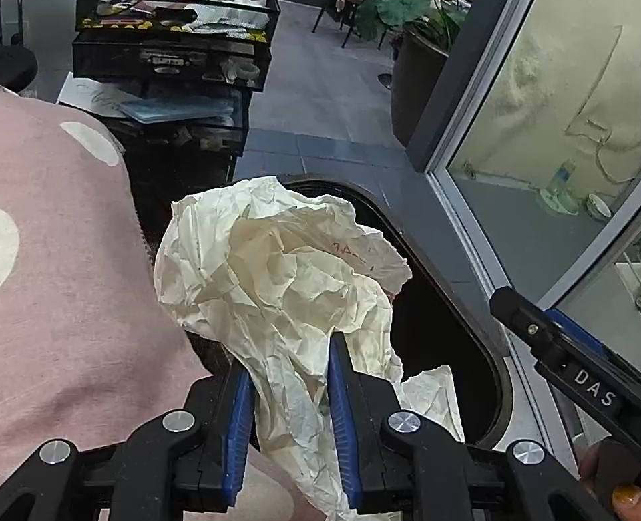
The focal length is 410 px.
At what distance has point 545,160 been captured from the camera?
1.753 m

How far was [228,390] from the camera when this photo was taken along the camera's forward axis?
0.094 meters

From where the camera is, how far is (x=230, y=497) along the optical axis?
66 millimetres

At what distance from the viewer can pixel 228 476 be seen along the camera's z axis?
6.8cm

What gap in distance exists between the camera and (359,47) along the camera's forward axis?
314.8cm

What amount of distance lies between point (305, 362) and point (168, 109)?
692 millimetres

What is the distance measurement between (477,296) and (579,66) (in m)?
1.110

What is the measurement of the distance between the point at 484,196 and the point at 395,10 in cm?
98.9

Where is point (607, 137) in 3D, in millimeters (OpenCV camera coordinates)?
(1535, -622, 1707)

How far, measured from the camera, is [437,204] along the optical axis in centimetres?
161.9

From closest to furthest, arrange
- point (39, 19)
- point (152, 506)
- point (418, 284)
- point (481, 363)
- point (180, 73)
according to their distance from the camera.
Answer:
point (152, 506), point (481, 363), point (418, 284), point (180, 73), point (39, 19)

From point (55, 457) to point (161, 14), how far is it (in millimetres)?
624

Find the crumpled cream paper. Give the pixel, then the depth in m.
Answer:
(286, 288), 0.118 m

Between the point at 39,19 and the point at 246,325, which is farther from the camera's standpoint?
the point at 39,19

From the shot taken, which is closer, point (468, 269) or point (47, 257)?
point (47, 257)

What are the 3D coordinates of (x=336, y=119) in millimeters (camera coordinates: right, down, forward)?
(93, -748, 2102)

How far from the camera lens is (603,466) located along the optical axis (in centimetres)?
14.8

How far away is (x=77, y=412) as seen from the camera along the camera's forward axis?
0.144m
